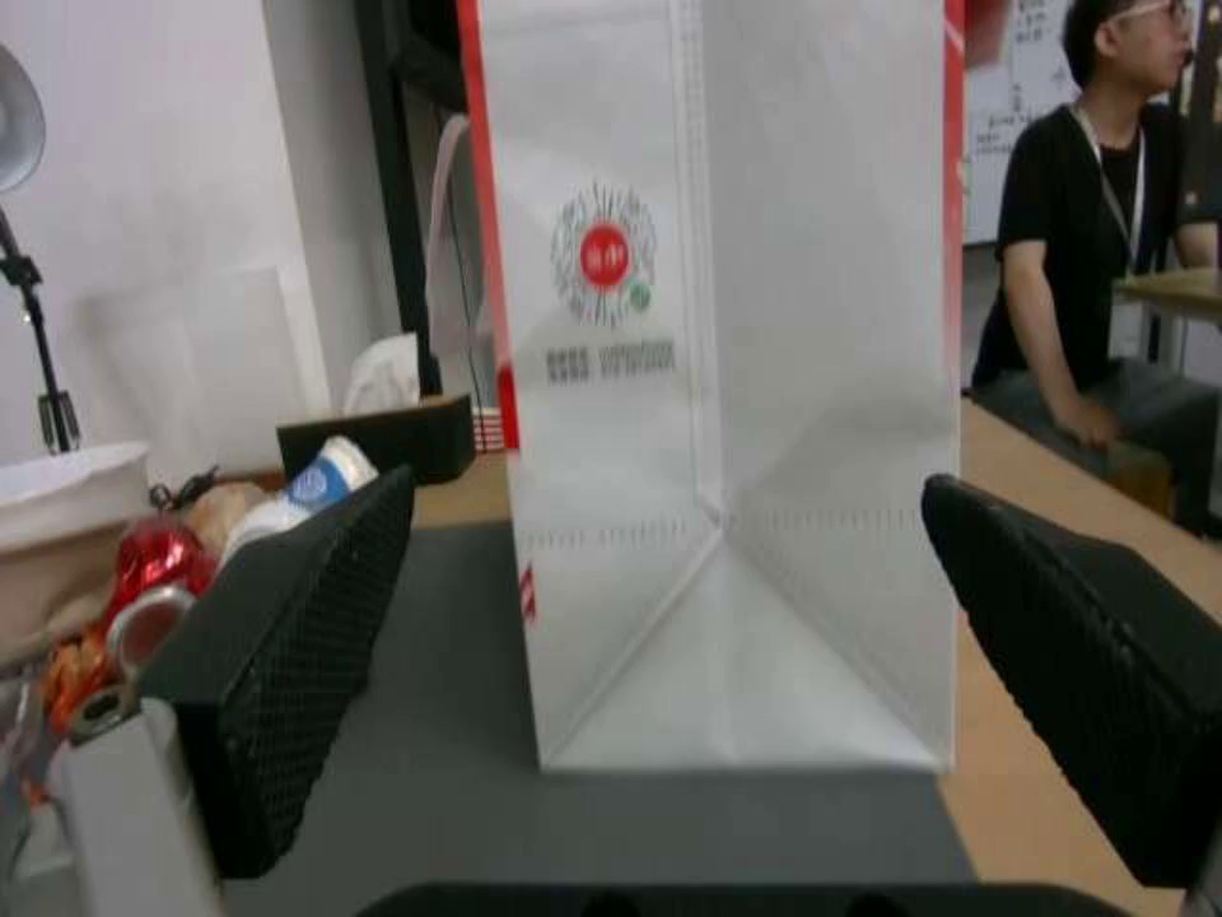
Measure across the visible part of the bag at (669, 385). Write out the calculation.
True size ≈ 18.1 cm
Edge pixels: (514, 388), (956, 382)
Size in pixels = √((956 − 514)² + (388 − 382)²) = 442 px
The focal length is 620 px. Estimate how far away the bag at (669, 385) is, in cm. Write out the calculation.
Depth = focal length × true size / size in pixels = 620 × 18.1 / 442 = 25.4 cm
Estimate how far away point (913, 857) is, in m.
0.255
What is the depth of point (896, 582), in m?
0.268
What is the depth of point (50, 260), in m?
0.867
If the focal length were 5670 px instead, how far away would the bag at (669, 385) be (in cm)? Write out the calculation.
Depth = focal length × true size / size in pixels = 5670 × 18.1 / 442 = 232.2 cm
